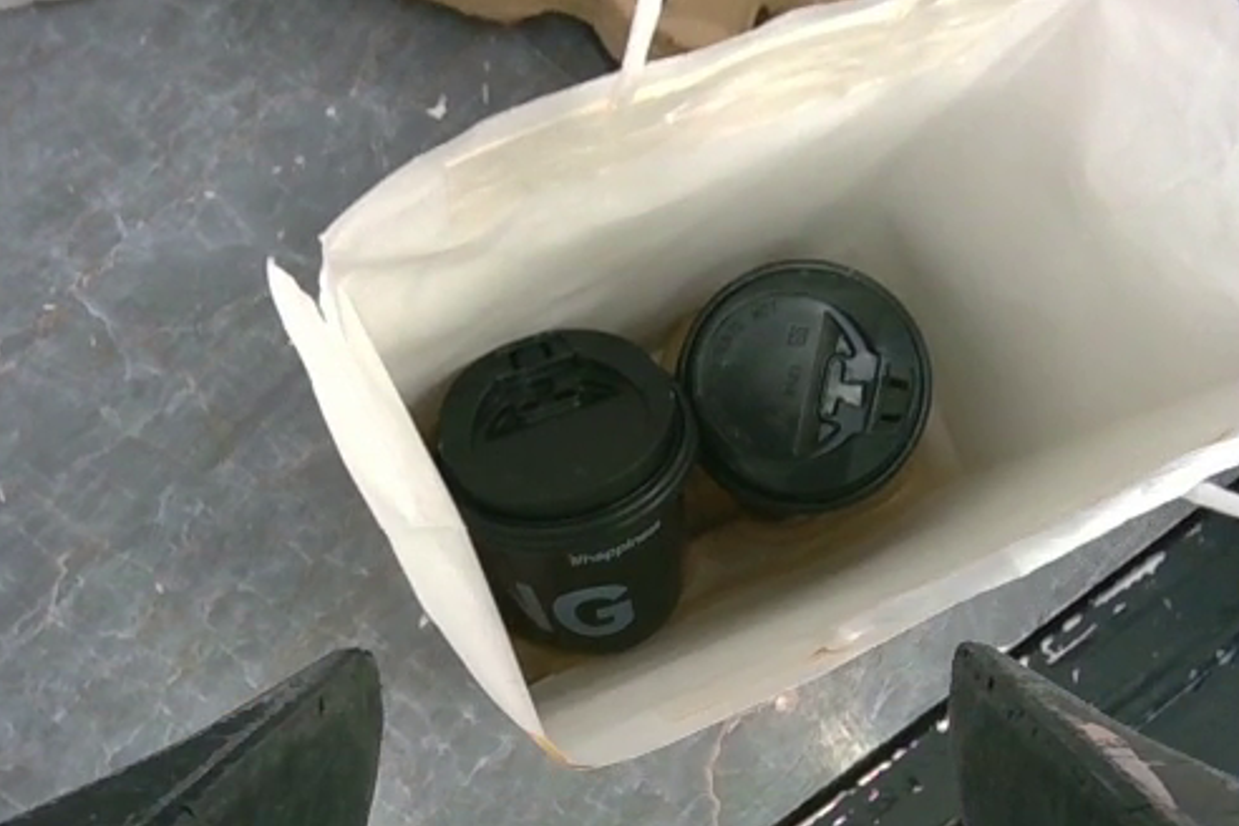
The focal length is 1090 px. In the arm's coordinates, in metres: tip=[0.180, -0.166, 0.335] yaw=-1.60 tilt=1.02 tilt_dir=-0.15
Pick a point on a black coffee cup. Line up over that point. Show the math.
Black coffee cup: at (565, 439)
Where the gripper would land: (534, 669)
Error right in the picture: about 0.005 m
Error up in the picture: about 0.074 m
Picture right, in the arm's axes = (cos(yaw), sin(yaw)) = (cos(-1.60), sin(-1.60)) = (-0.029, -1.000)
Picture up, in the arm's axes = (-sin(yaw), cos(yaw)) = (1.000, -0.029)
Move = error right * picture right + error up * picture up = 0.005 * (-0.029, -1.000) + 0.074 * (1.000, -0.029) = (0.074, -0.007) m
Target = tip + move = (0.180, -0.166) + (0.074, -0.007) = (0.254, -0.173) m
Length of the move = sqrt(0.074^2 + (-0.007)^2) = 0.074 m
Lined up already (within 0.02 m)? 0.074 >= 0.02, so no
